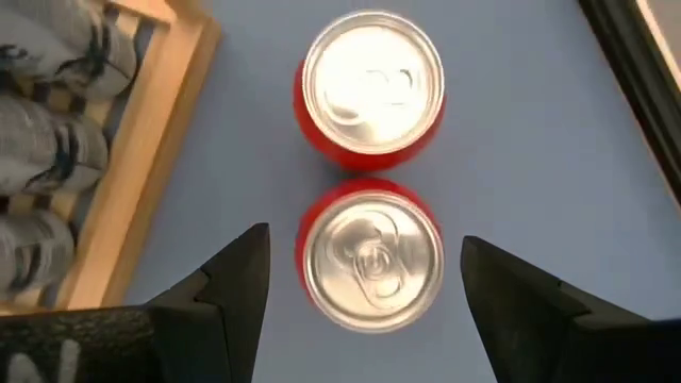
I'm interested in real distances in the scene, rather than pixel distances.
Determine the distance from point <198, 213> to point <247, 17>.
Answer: It's about 5.7 in.
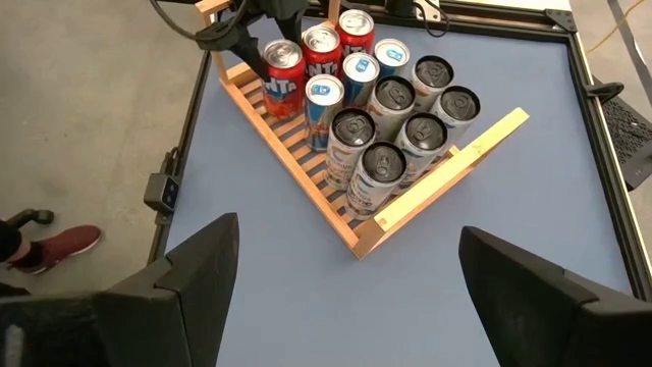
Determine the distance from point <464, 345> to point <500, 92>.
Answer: It's about 18.8 in.
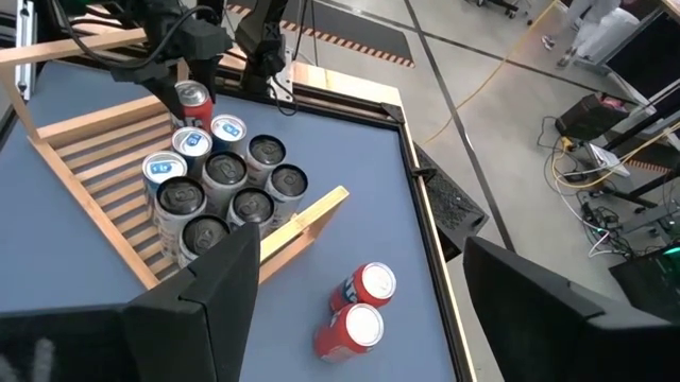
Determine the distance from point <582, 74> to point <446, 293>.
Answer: It's about 203.9 in.
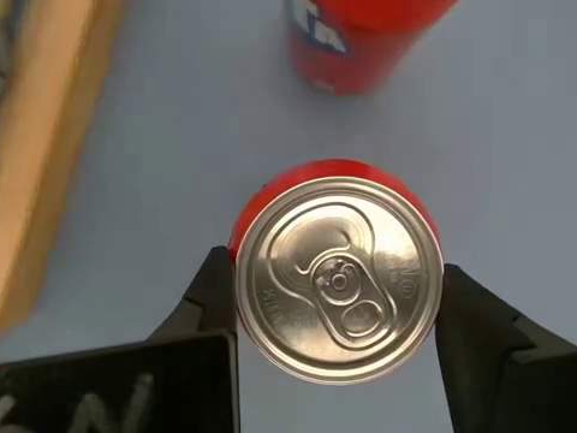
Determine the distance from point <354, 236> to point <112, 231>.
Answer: It's about 7.1 in.
